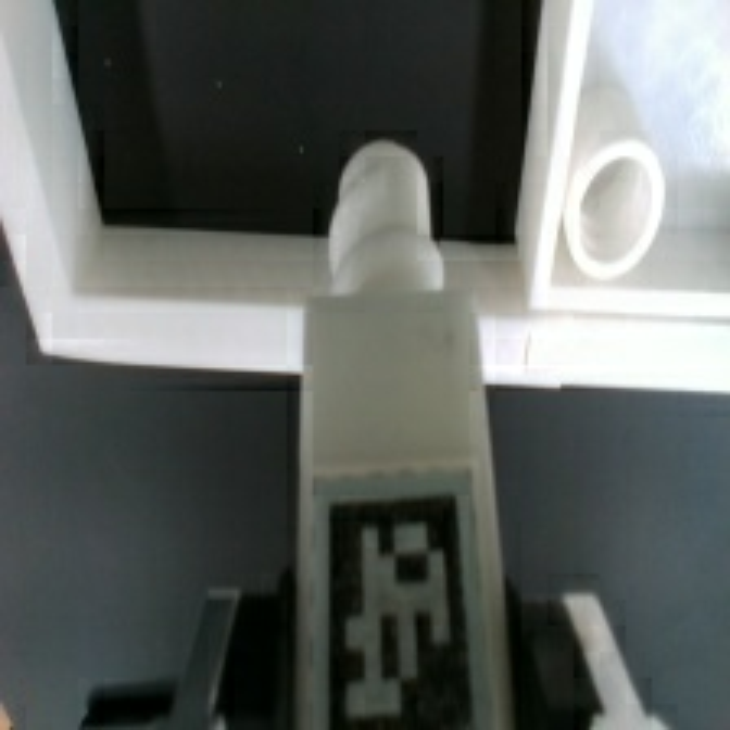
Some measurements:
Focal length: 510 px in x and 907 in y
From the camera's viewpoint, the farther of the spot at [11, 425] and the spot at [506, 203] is the spot at [11, 425].
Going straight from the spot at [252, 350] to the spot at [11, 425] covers 6.6 inches.
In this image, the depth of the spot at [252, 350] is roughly 8.6 inches.
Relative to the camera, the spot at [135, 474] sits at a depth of 11.7 inches.
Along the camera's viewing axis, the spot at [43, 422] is 11.2 inches out.
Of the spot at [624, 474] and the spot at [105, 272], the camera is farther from the spot at [624, 474].
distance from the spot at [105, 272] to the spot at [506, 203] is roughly 6.8 inches
